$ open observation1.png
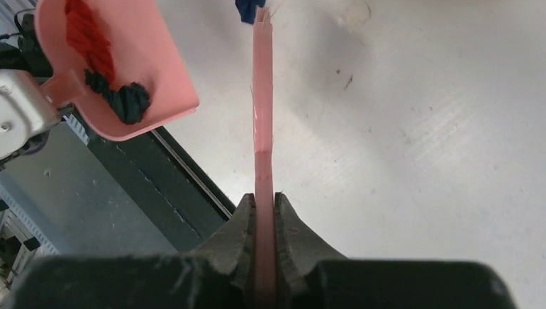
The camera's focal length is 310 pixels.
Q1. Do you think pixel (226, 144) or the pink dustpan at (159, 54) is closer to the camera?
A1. the pink dustpan at (159, 54)

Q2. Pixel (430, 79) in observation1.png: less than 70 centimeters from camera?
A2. yes

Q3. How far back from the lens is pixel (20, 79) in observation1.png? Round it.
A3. ~19 centimeters

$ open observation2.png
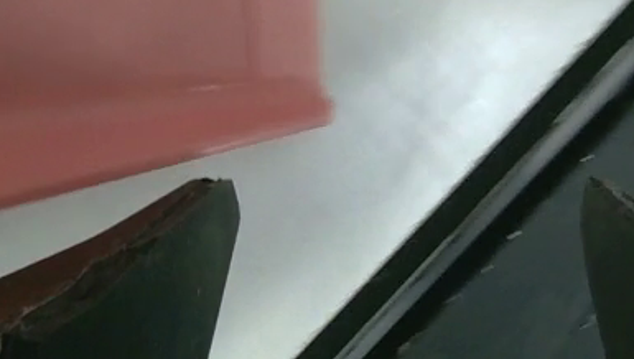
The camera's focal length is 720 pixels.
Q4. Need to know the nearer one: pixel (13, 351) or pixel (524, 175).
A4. pixel (13, 351)

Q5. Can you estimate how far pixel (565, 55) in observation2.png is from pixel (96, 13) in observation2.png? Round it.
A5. ~13 centimeters

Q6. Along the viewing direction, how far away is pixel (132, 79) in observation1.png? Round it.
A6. ~29 centimeters

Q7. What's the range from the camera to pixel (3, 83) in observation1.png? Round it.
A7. ~18 centimeters

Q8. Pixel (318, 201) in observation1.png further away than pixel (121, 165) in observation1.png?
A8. no

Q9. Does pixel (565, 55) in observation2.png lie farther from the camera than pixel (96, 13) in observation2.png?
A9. yes

